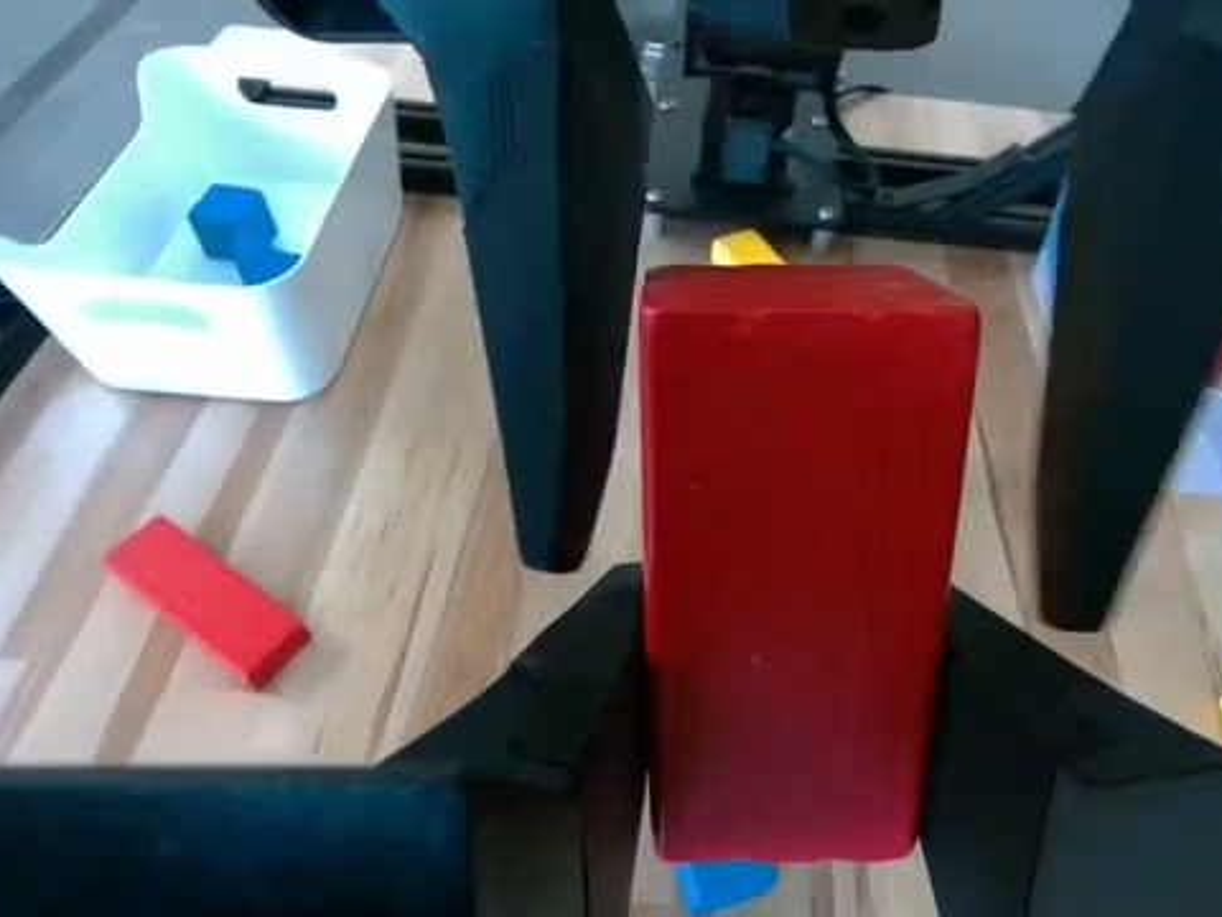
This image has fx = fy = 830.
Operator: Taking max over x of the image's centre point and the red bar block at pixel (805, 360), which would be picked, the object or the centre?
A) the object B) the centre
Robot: A
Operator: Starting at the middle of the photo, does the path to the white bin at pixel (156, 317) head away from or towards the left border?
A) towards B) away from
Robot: A
